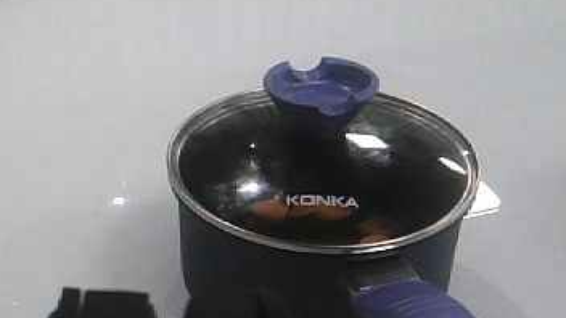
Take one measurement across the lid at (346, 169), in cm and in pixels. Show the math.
Physical size ~ 16.4 cm
Endpoints: (171, 181), (474, 161)
Size in pixels = sqrt((474 - 171)**2 + (181 - 161)**2) = 304 px
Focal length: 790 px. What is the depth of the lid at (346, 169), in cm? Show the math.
Distance = focal length * physical size / size in pixels = 790 * 16.4 / 304 = 42.6 cm
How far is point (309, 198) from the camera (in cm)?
39.9
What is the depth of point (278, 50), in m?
0.77
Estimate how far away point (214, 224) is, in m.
0.40
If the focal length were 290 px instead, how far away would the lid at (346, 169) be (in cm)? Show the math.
Distance = focal length * physical size / size in pixels = 290 * 16.4 / 304 = 15.6 cm
